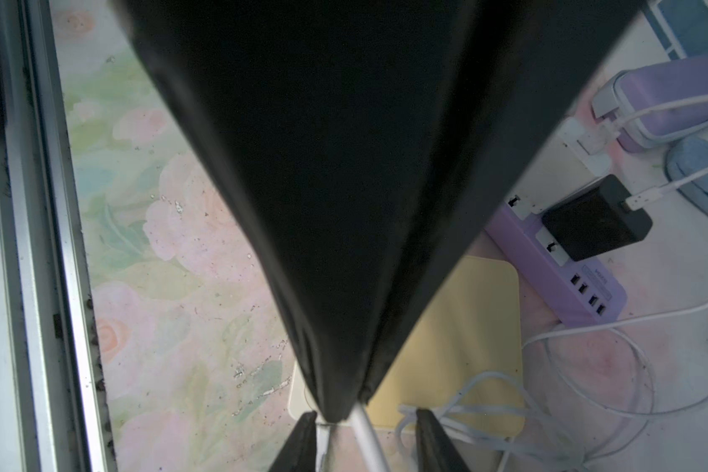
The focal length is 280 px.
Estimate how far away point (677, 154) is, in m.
0.317
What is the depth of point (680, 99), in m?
0.312
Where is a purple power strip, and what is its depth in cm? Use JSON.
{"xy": [580, 289], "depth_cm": 25.5}
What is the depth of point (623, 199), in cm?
21.3
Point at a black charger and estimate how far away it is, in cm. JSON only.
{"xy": [591, 222], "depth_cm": 22.5}
